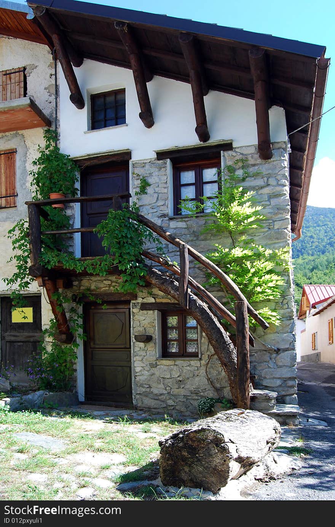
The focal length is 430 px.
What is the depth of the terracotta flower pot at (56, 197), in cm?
769.1
